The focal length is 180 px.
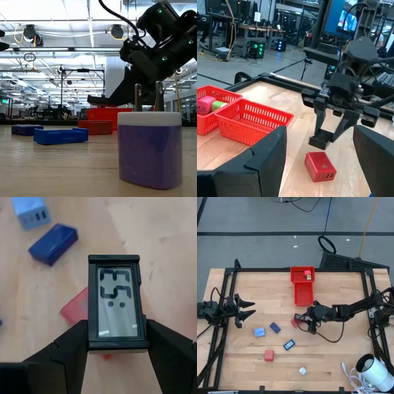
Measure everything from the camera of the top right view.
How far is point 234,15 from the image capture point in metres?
3.950

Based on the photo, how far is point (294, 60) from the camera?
4.928 meters

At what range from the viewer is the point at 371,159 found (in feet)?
0.267

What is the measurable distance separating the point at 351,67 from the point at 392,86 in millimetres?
615

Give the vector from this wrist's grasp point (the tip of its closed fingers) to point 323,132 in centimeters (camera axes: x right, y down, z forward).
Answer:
(4.4, 5.3, 26.6)

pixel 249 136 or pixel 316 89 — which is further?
pixel 316 89

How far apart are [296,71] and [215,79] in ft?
5.600

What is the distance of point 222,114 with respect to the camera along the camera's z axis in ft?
1.336

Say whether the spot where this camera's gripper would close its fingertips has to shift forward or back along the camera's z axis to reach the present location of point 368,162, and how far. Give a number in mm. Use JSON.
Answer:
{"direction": "back", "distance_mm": 23}

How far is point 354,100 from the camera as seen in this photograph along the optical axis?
0.394 m

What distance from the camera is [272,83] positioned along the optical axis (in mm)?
816

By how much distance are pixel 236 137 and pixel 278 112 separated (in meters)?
0.120

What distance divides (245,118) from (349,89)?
0.283m

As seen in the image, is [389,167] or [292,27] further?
[292,27]

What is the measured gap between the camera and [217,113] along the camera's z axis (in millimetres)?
388

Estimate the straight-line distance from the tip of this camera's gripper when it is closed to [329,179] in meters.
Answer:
0.279

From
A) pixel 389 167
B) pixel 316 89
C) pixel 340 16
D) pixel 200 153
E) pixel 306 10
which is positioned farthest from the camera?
pixel 306 10

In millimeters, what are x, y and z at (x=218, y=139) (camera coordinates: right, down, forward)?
(-168, 89, 393)

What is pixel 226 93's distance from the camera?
19.64 inches

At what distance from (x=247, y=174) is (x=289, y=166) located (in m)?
0.331

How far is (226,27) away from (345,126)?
4317 millimetres

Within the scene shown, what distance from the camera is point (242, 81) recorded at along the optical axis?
0.759 metres

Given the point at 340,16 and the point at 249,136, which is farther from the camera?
the point at 340,16

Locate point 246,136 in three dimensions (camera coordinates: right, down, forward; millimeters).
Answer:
(-103, 79, 378)

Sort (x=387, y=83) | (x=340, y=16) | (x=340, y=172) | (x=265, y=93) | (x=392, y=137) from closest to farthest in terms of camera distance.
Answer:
(x=340, y=172)
(x=392, y=137)
(x=265, y=93)
(x=387, y=83)
(x=340, y=16)

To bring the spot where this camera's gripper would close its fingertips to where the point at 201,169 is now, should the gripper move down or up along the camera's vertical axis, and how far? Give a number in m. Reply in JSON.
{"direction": "down", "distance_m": 0.103}

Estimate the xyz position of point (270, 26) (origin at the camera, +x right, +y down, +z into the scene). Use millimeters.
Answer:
(-653, -1905, 4728)
